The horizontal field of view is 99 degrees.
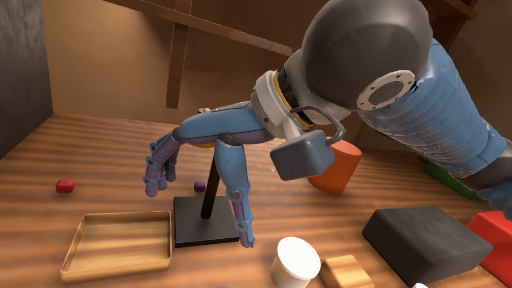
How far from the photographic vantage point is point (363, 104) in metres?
0.153

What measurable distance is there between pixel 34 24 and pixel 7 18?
13.2 cm

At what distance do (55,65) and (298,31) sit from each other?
162.0cm

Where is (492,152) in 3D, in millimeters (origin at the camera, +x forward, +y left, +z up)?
(348, -374, -13)

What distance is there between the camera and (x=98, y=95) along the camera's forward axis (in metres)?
1.457

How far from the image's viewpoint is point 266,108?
17.6 cm

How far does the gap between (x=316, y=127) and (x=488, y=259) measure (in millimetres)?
1618

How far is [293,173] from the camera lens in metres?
0.104

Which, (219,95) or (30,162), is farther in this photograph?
(219,95)

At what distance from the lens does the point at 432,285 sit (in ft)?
1.922

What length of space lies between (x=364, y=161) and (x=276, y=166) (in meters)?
1.341

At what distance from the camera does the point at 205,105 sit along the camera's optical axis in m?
1.730

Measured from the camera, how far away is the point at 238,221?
0.235m

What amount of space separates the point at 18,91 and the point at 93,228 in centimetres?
47.7

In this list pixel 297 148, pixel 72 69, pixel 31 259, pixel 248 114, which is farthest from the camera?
pixel 72 69

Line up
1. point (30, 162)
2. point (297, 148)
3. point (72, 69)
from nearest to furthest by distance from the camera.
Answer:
point (297, 148), point (30, 162), point (72, 69)

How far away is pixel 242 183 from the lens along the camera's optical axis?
0.710ft

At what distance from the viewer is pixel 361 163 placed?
1250mm

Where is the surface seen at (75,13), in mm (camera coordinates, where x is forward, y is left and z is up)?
(1232, 1011, 731)

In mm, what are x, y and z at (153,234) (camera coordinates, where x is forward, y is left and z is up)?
(493, 230, -203)

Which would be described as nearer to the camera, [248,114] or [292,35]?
[248,114]

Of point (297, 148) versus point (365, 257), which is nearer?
point (297, 148)

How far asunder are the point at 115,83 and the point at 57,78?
304 mm
